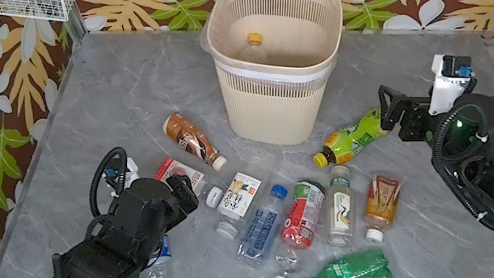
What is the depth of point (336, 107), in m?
1.074
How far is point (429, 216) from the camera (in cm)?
90.9
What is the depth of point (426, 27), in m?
1.251
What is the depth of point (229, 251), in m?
0.865
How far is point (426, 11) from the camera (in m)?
1.204
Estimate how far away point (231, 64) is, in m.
0.777
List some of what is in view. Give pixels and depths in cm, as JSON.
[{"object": "amber tea bottle", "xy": [383, 193], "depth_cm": 87.6}, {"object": "clear blue cap water bottle", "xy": [257, 239], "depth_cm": 82.1}]
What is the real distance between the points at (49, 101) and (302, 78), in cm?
67.9
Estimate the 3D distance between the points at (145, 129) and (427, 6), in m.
0.799
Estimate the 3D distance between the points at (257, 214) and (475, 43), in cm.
78.6
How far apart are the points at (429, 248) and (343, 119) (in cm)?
33.1
